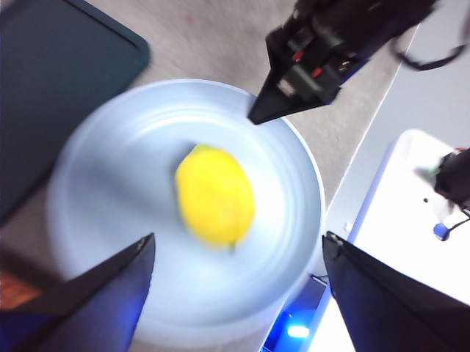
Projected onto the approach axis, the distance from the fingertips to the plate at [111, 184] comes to 6.1 inches.
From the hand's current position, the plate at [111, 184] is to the left.
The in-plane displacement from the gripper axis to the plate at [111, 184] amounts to 4.4 inches left and 1.4 inches down.
